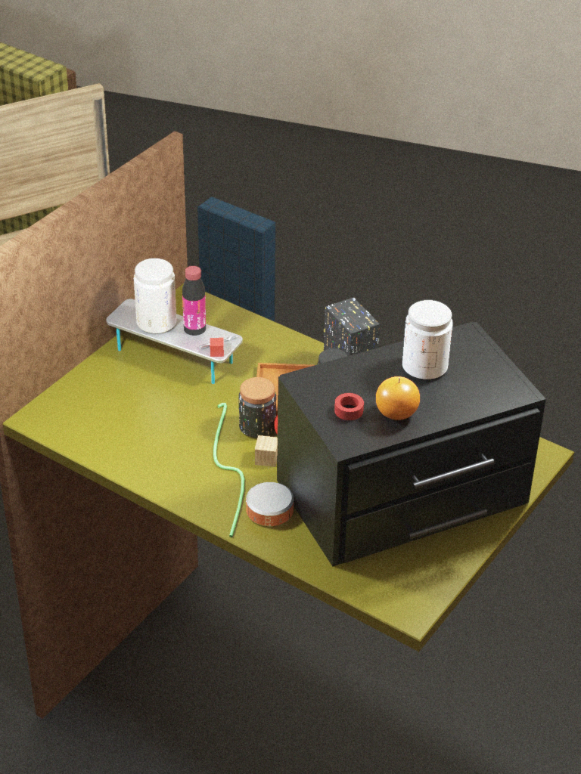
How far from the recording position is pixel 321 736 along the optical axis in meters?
3.347

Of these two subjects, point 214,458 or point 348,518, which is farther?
point 214,458

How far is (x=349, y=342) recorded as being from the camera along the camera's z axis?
2.794 meters

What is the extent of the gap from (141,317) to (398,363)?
0.586 m

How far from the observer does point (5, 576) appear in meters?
3.710

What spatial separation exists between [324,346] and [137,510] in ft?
2.397

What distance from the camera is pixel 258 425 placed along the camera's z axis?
2.757 m

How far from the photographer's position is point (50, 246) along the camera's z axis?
2721 mm

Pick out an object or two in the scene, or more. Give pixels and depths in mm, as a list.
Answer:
- jar [257,407]: 2730 mm

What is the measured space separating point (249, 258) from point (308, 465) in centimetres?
183.9

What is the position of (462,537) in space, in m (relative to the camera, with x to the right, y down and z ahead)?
(0.303, 0.266, 2.591)

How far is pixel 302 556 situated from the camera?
255.0 cm

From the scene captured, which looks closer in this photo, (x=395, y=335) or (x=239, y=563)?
(x=239, y=563)

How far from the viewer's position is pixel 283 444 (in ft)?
8.559

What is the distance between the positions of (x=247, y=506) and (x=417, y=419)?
36.0 centimetres

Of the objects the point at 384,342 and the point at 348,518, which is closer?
the point at 348,518

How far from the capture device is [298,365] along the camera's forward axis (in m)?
2.934

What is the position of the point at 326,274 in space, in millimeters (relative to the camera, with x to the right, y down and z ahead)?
(116, -362, 4735)
